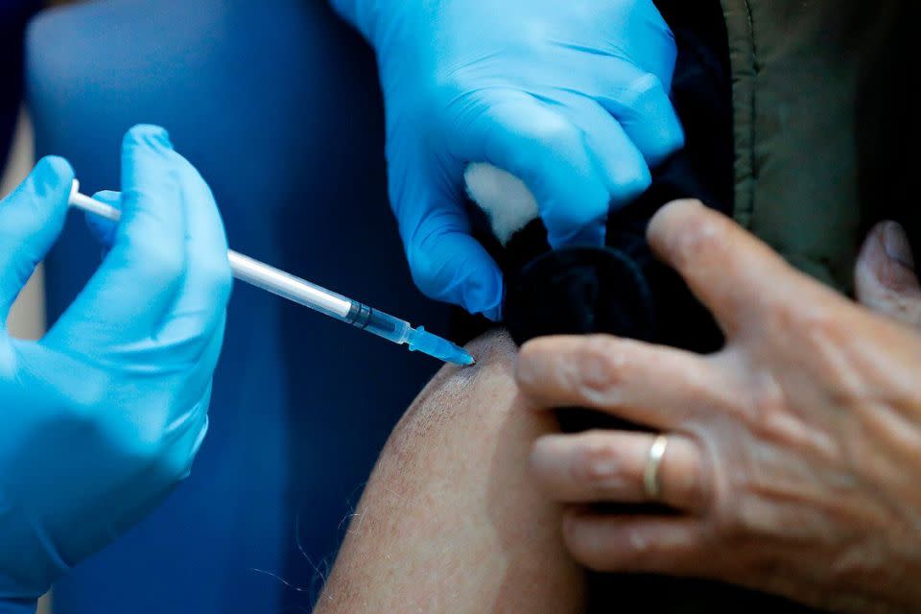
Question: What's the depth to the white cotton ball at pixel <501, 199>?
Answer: 295 millimeters

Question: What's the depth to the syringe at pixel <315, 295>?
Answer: 290 millimeters

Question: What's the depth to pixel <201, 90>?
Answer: 369 millimeters

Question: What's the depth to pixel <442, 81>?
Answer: 298 millimeters

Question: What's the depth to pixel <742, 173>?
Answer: 256 millimeters

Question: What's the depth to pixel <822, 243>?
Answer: 249 millimeters

